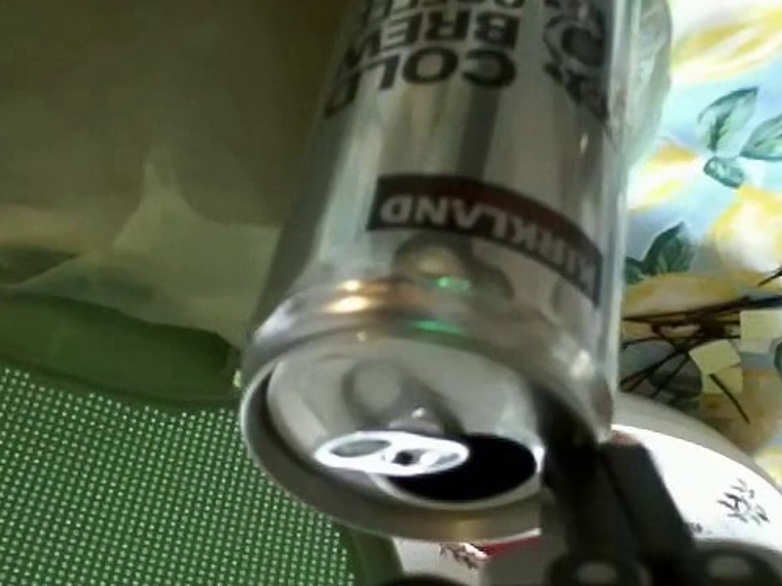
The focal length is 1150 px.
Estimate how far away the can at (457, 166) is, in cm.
18.3
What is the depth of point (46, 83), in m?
0.397
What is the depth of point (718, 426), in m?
0.803
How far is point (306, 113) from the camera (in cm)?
43.0
